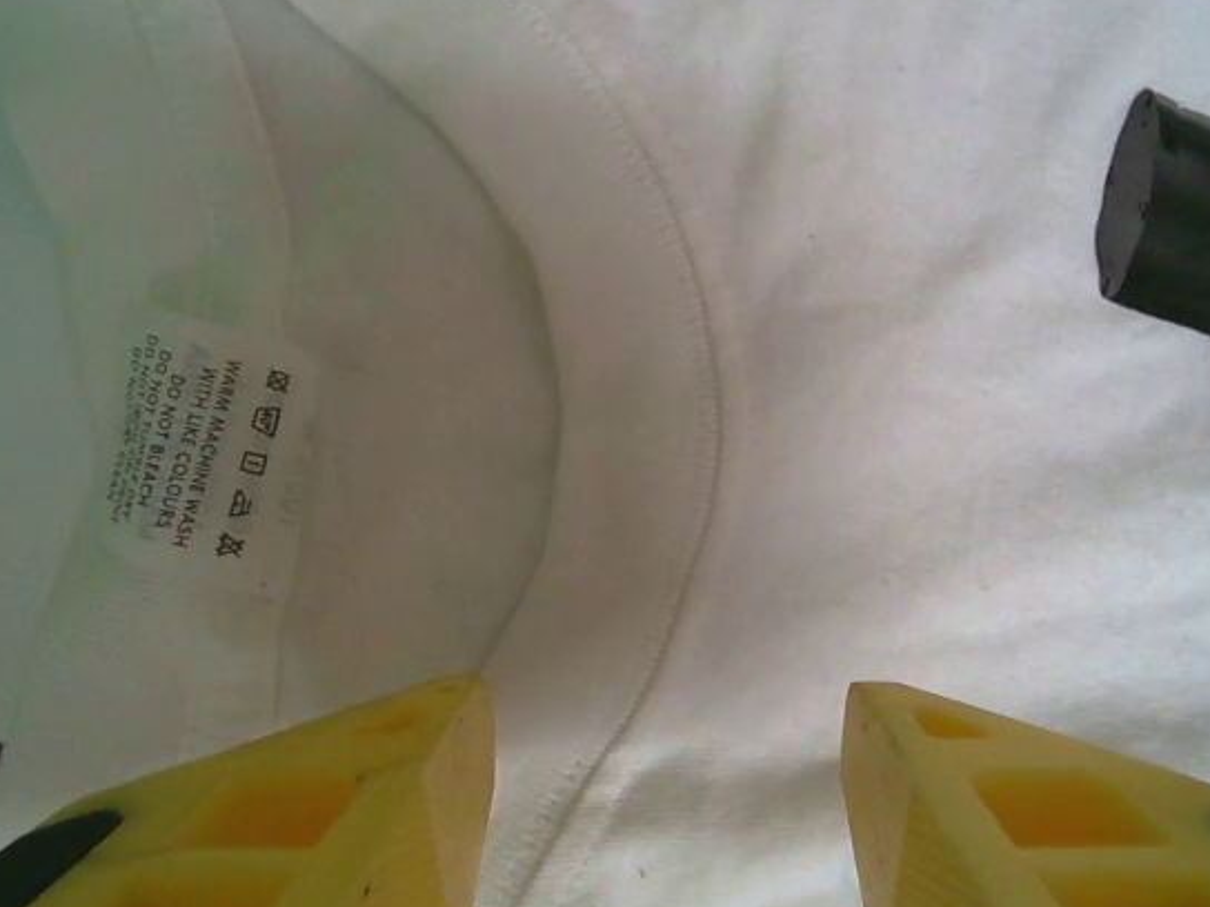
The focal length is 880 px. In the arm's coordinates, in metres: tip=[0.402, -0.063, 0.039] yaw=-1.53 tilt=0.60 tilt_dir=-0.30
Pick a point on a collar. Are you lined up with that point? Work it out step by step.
Collar: pixel (615, 243)
Going straight down, the gripper lands at: (619, 671)
Gap right in the image ≈ -0.001 m
Gap up in the image ≈ 0.060 m
Image right, in the arm's axes = (cos(yaw), sin(yaw)) = (cos(-1.53), sin(-1.53)) = (0.041, -0.999)
Image up, in the arm's axes = (-sin(yaw), cos(yaw)) = (0.999, 0.041)
Move = gap right × image right + gap up × image up = -0.001 × (0.041, -0.999) + 0.060 × (0.999, 0.041) = (0.060, 0.003) m
Target = tip + move = (0.402, -0.063) + (0.060, 0.003) = (0.462, -0.060) m
Length of the move = √(0.060² + 0.003²) = 0.060 m
Lined up (within 0.02 m)? 0.060 ≥ 0.02, so no
